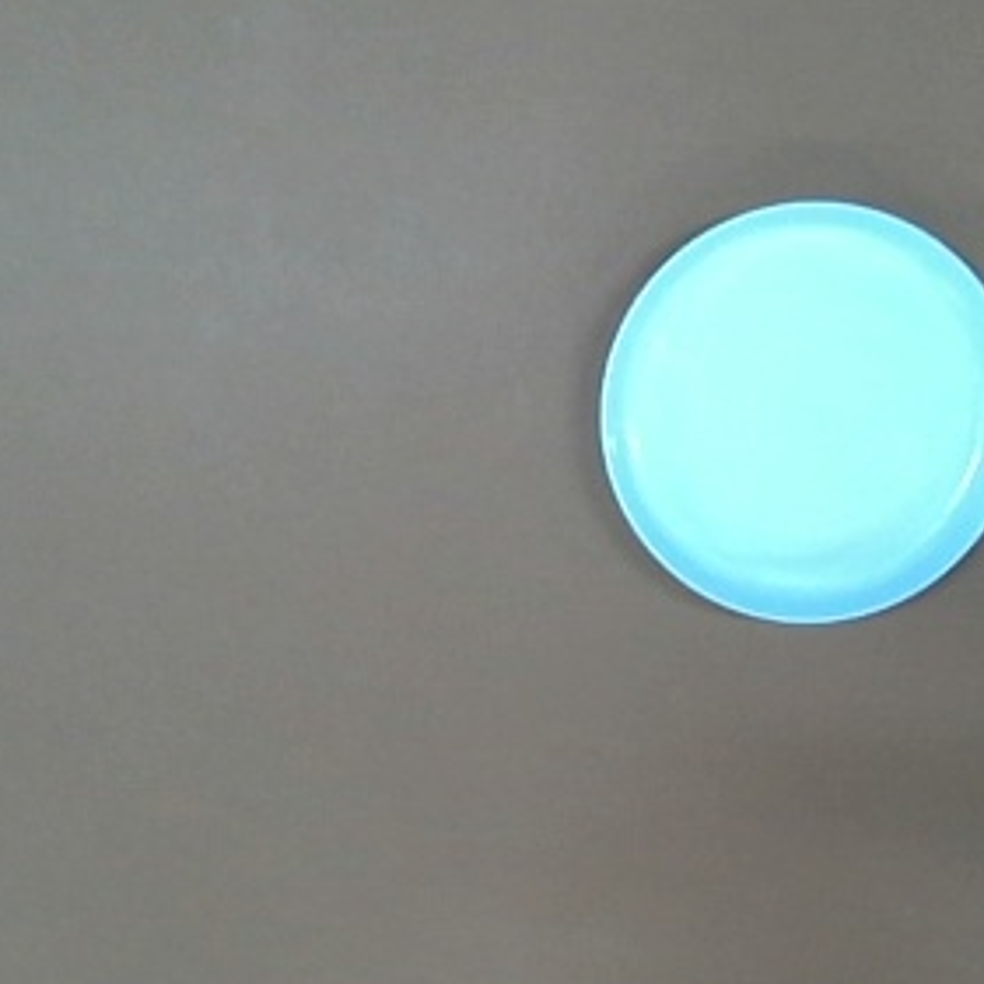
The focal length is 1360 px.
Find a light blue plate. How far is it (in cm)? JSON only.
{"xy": [814, 400], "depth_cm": 61.3}
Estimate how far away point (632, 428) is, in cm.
61.6
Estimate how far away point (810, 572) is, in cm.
62.4
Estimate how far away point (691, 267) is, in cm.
60.2
